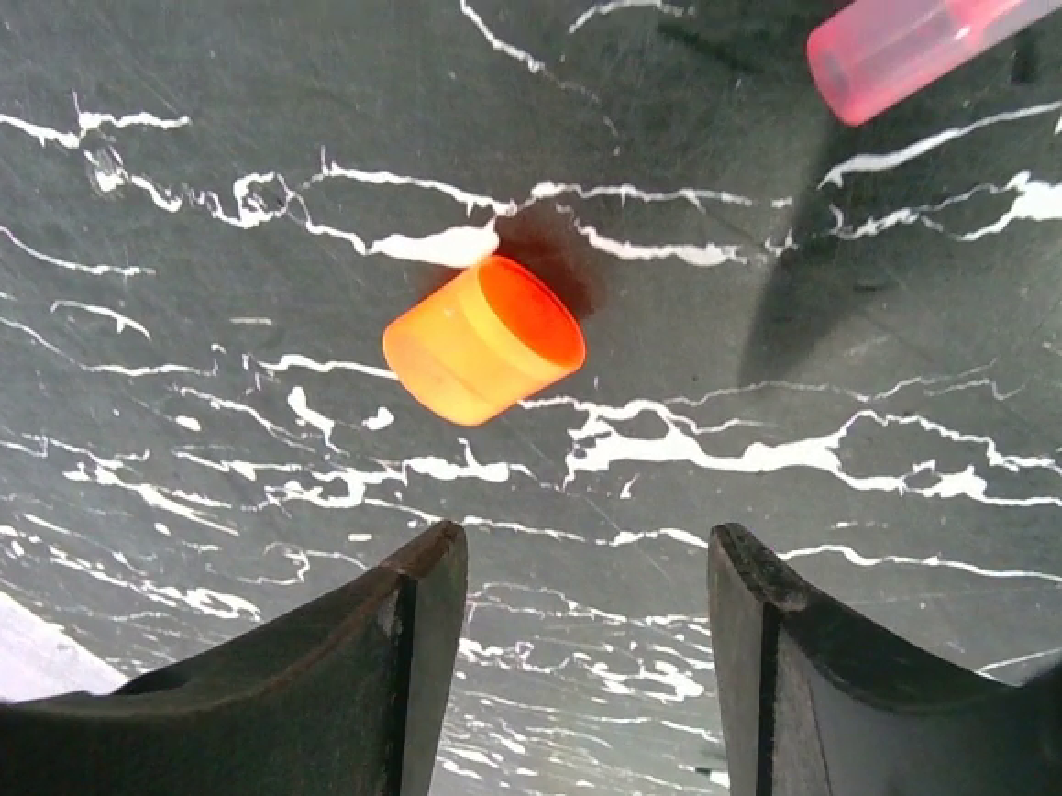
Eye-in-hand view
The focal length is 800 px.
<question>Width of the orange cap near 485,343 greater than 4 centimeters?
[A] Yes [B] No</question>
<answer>[B]</answer>
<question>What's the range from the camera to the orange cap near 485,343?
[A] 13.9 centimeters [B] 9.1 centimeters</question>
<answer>[A]</answer>
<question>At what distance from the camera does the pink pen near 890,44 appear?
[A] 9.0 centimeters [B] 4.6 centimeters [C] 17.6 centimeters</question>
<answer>[A]</answer>
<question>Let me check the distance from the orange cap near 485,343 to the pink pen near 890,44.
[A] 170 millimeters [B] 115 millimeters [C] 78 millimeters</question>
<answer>[C]</answer>
